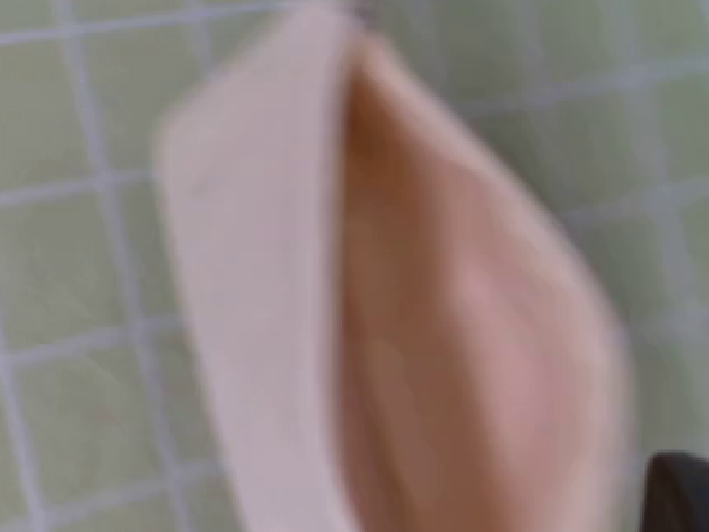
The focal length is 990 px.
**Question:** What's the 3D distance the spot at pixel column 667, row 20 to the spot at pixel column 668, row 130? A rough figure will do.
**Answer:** approximately 0.05 m

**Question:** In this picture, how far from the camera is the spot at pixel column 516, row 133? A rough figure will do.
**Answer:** approximately 0.39 m

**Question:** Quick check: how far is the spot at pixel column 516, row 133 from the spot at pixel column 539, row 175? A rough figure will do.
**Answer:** approximately 0.02 m

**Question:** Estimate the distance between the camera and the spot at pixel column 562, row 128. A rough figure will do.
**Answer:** approximately 0.39 m

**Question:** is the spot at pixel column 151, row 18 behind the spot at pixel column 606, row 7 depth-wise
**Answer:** nope

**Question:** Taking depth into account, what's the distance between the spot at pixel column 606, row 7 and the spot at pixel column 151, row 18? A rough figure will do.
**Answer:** approximately 0.19 m

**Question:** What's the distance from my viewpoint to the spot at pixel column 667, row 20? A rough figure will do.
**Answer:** approximately 0.42 m

